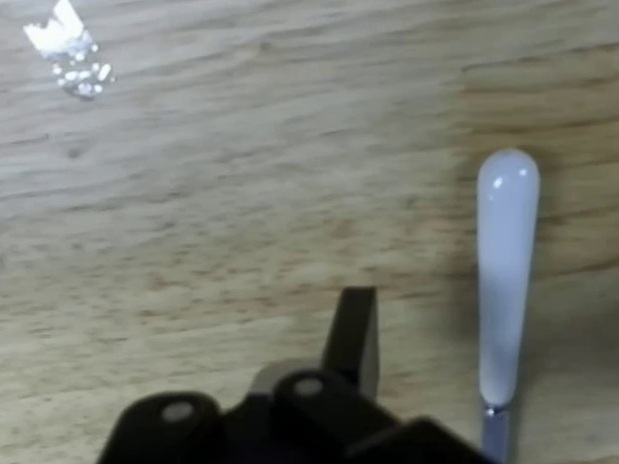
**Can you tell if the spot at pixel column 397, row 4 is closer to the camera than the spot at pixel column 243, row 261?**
Yes

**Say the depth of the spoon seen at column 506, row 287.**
0.165m

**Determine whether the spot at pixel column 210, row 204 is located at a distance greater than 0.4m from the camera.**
No

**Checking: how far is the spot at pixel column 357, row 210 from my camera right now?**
0.173m

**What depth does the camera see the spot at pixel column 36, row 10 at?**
0.175m

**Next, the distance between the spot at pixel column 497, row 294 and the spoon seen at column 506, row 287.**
0.003m

